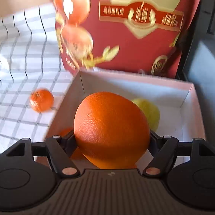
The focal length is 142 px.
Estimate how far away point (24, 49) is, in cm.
30.6
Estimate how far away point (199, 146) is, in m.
0.07
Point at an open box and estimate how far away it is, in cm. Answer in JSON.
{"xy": [191, 89], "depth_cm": 20.4}
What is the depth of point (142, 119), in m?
0.11
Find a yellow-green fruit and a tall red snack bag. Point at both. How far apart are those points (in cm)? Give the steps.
Yellow-green fruit: pixel (149, 112), depth ≈ 18.1 cm
Tall red snack bag: pixel (128, 15), depth ≈ 17.1 cm
Offset across the image ≈ 13.5 cm
Depth offset = 18.1 − 17.1 = 1.0 cm
Distance = √(offset across the image² + depth offset²) = √(13.5² + 1.0²) = 13.5 cm
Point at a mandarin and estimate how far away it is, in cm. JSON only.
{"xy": [41, 100], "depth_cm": 23.2}
